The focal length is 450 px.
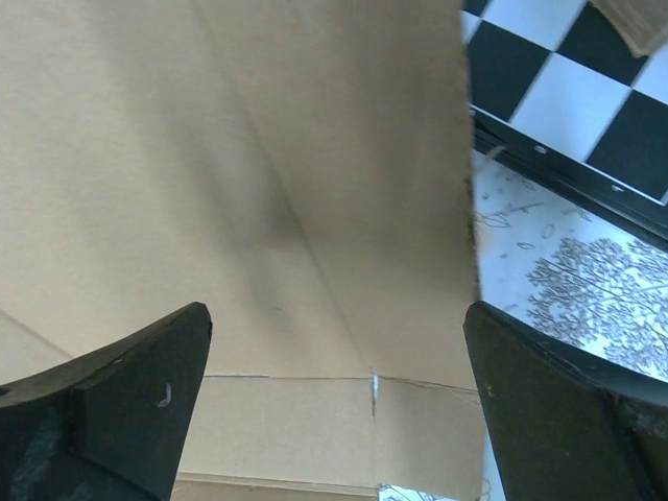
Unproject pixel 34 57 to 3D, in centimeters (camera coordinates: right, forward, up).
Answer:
(-7.5, 11.3, 4.8)

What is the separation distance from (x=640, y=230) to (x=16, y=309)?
11.41 inches

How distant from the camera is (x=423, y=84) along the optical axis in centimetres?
10.1

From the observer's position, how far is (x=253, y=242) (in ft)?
0.53

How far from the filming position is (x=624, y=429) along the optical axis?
6.4 centimetres

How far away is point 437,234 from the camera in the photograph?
13.9cm

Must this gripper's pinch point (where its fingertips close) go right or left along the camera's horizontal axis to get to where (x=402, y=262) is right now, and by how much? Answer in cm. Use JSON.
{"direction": "right", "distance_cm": 2.3}

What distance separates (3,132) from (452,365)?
0.635 feet

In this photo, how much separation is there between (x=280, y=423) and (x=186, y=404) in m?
0.14

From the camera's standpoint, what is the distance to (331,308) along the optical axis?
0.19 meters

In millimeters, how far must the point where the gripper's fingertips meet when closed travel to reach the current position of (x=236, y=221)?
45

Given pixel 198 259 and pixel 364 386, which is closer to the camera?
pixel 198 259

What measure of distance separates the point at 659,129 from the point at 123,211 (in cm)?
21.2

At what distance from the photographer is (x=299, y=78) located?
107 mm

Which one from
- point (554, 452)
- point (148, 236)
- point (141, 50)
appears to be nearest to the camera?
point (554, 452)

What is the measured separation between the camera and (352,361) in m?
0.23

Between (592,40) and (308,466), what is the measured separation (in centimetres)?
25.3

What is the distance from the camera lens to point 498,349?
117 millimetres

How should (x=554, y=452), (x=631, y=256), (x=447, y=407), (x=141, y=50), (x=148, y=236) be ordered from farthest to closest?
(x=447, y=407), (x=631, y=256), (x=148, y=236), (x=141, y=50), (x=554, y=452)

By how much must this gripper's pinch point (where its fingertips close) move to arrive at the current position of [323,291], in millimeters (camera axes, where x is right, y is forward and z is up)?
(-5, 32, 4)

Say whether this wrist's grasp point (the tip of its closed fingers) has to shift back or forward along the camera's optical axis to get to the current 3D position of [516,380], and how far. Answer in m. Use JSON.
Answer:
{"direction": "back", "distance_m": 0.044}

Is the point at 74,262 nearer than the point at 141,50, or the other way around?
the point at 141,50

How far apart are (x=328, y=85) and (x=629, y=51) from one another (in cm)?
15.5

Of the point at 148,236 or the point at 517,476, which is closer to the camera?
the point at 517,476

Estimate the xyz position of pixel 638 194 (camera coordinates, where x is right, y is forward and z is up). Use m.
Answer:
(0.127, 0.186, 0.023)

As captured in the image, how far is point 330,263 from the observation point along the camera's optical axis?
0.16 meters

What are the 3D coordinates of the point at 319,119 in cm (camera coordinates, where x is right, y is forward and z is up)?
(-0.4, 11.5, 3.3)
